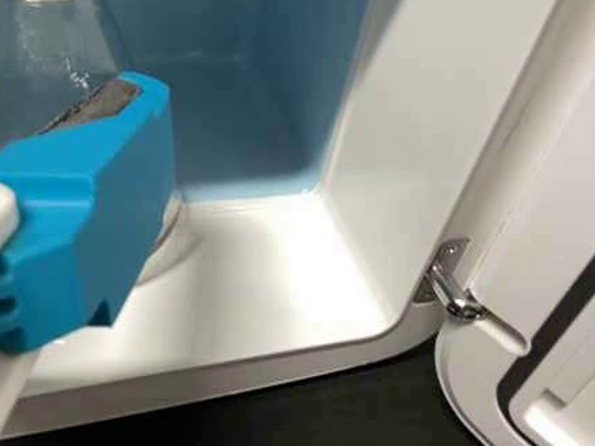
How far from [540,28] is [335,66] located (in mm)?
106

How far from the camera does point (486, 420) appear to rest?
22.8 cm

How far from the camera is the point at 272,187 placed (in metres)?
0.279

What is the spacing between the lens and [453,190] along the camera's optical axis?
194 mm

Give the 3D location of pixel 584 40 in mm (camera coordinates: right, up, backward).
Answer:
(73, 47, -156)

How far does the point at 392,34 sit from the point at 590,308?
0.356 feet

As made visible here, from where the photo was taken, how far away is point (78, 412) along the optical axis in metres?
0.206

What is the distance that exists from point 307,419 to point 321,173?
0.343ft

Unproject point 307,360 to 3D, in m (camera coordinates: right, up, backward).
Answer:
(0.004, -0.052, -0.231)

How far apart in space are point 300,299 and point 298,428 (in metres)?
0.048

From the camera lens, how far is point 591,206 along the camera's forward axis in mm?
170

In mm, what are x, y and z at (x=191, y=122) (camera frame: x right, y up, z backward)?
(-55, 52, -303)

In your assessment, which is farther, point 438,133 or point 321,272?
point 321,272

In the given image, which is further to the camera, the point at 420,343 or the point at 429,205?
the point at 420,343

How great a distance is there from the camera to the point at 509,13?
0.163 metres

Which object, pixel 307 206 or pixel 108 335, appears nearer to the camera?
pixel 108 335

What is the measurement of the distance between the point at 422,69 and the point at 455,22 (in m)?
0.021

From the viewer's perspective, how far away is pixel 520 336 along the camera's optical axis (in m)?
0.203

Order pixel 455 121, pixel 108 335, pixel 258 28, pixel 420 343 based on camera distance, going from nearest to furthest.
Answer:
pixel 455 121
pixel 108 335
pixel 420 343
pixel 258 28

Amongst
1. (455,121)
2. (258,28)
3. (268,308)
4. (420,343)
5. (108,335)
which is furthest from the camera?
(258,28)

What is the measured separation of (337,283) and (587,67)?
0.124 m

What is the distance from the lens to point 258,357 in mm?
219

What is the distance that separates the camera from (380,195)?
0.762 feet
